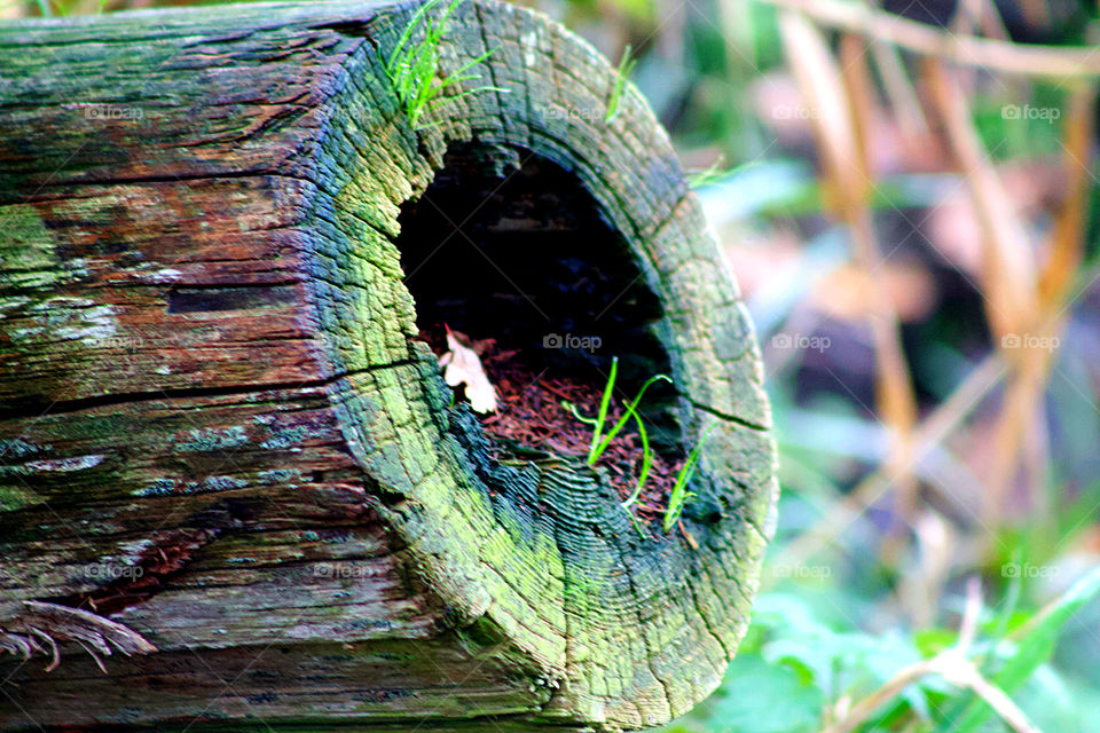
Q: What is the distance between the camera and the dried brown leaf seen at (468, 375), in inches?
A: I'd say 20.8 inches.
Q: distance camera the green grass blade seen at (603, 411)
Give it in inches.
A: Roughly 19.8 inches.
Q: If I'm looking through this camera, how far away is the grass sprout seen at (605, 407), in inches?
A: Close to 19.6 inches.
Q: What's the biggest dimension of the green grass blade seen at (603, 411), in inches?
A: Somewhere around 2.0 inches.
